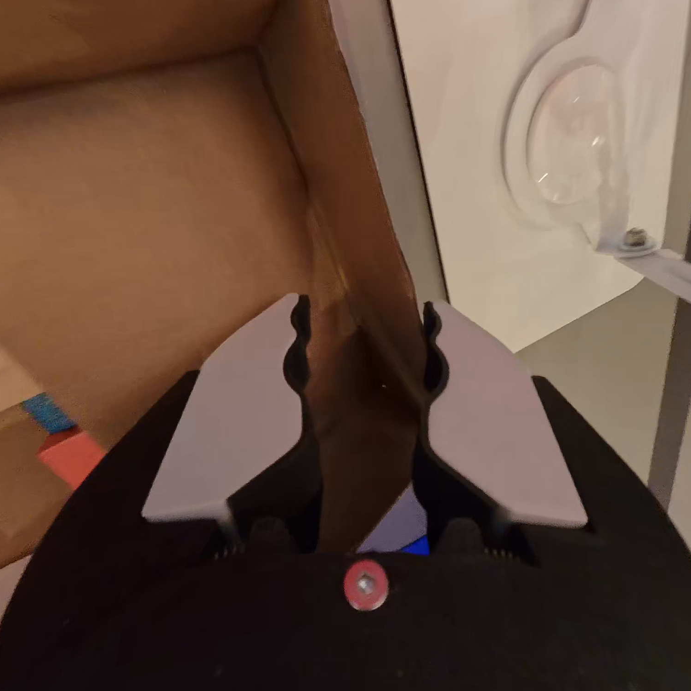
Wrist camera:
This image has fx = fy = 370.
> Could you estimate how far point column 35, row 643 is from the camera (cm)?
Its depth is about 5 centimetres.
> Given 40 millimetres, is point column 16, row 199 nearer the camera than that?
no
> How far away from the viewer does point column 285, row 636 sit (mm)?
Close to 47 millimetres.
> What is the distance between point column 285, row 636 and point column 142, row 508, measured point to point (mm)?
~33 millimetres
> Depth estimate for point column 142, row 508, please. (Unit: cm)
I'd estimate 6 centimetres.
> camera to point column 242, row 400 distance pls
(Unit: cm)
It's roughly 8 centimetres from the lens.
